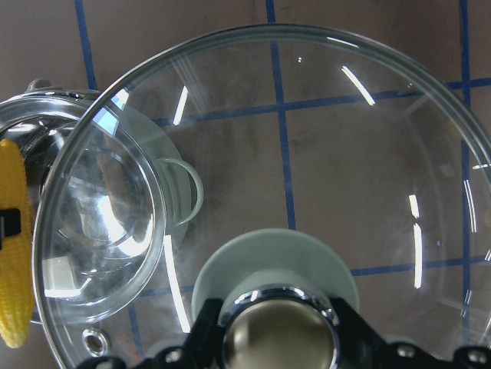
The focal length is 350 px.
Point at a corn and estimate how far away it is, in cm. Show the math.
Location: (16, 282)
Opposite edges: (16, 147), (16, 347)
Apparent size = 347 - 147 = 200 px
True size ≈ 18.8 cm
Depth = focal length · true size / apparent size = 350 · 18.8 / 200 = 32.9 cm
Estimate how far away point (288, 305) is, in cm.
12.4
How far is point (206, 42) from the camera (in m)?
0.138
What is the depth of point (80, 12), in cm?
44.9
